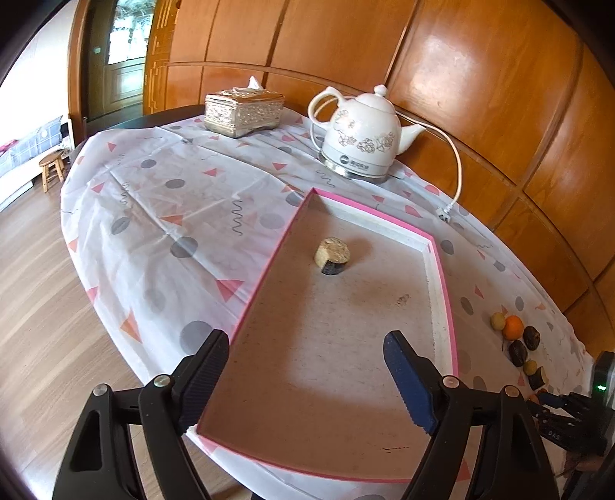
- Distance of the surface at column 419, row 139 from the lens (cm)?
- 43.2 centimeters
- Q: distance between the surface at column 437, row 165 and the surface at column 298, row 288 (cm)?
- 45.5 centimeters
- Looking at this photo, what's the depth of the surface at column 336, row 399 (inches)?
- 6.2 inches
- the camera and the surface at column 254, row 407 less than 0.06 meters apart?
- No
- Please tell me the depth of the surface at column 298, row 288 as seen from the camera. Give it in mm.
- 217 millimeters
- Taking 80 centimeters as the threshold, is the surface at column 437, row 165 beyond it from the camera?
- No
